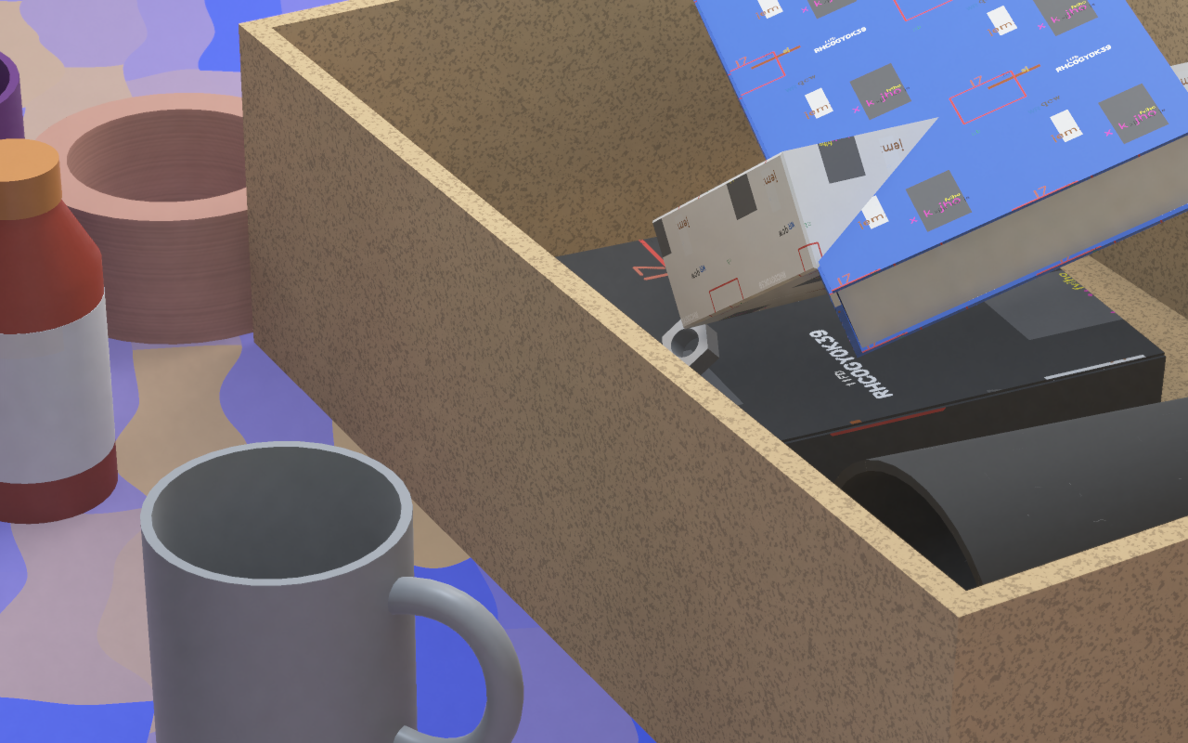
<question>Please report the distance between the lens and the nut at (703, 350). Answer in inches. Format: JSON</question>
<answer>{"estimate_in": 40.0}</answer>
<question>What's the camera's distance to the mug at (301, 629) (inches)? Format: JSON</question>
<answer>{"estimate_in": 32.1}</answer>
<question>Give me the depth of the point at (796, 392). Answer in inches. Format: JSON</question>
<answer>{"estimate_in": 40.1}</answer>
<question>How much further away from here is the point at (833, 89) than the point at (1167, 433) (inches)? Format: JSON</question>
<answer>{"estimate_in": 6.3}</answer>
